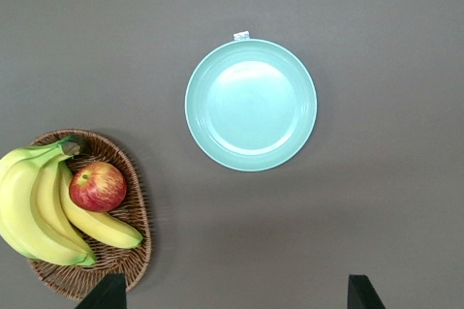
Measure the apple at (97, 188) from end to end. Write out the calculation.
True size ≈ 7.2 cm
Endpoints: (80, 206), (117, 169)
Size in pixels = sqrt((117 - 80)^2 + (206 - 169)^2) = 52 px
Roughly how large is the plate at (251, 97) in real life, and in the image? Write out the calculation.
True size ≈ 19.7 cm
Endpoints: (250, 39), (250, 170)
Size in pixels = 170 - 39 = 131 px
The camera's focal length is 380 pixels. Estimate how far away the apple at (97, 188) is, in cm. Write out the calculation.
Depth = focal length * true size / size in pixels = 380 * 7.2 / 52 = 52.6 cm
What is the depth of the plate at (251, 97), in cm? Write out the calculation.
Depth = focal length * true size / size in pixels = 380 * 19.7 / 131 = 57.1 cm
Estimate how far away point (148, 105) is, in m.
0.588
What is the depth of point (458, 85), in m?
0.574
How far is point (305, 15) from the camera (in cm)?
56.7
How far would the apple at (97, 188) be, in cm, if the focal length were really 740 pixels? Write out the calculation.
Depth = focal length * true size / size in pixels = 740 * 7.2 / 52 = 102.5 cm
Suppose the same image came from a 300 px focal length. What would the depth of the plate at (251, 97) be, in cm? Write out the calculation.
Depth = focal length * true size / size in pixels = 300 * 19.7 / 131 = 45.1 cm
